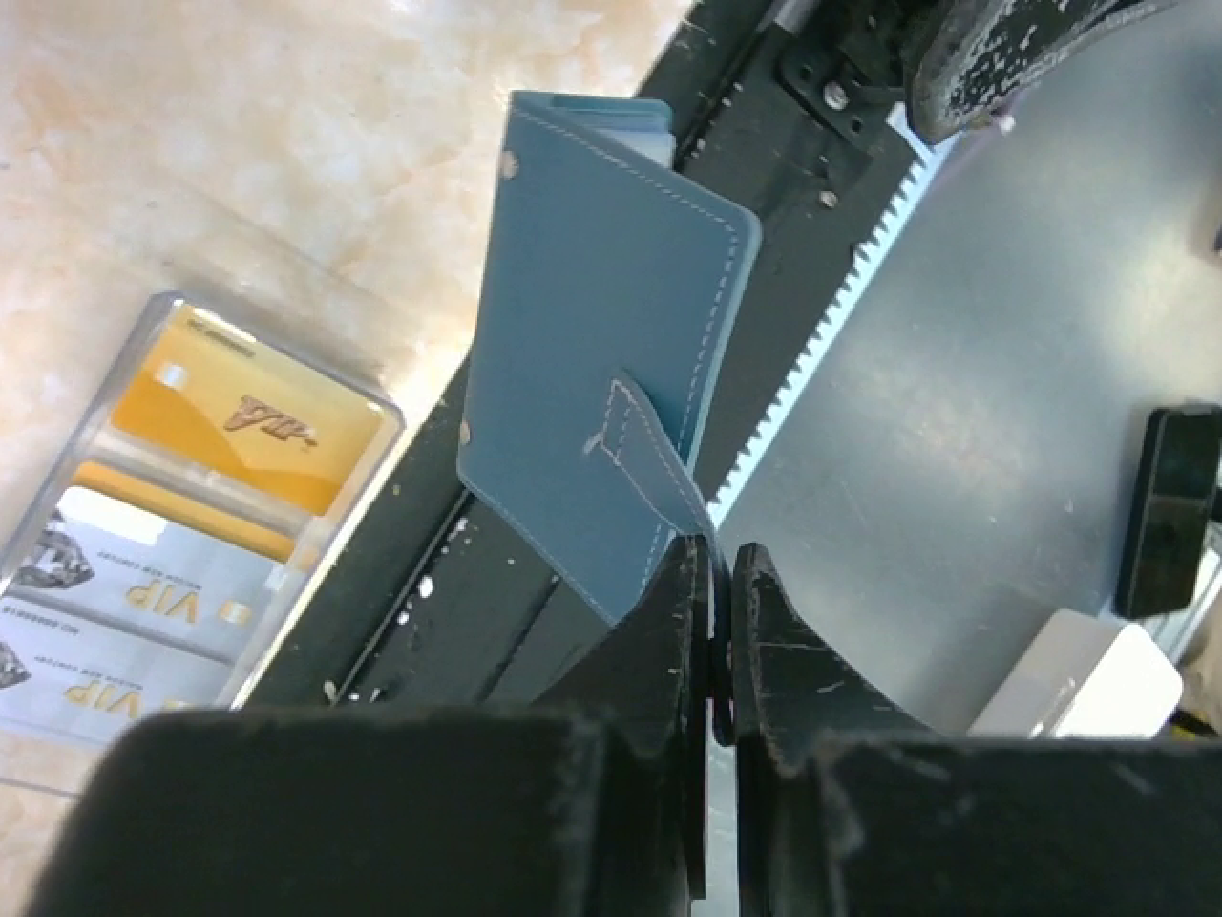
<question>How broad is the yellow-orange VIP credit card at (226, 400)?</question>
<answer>0.053 metres</answer>
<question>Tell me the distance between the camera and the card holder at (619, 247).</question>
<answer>0.167 metres</answer>
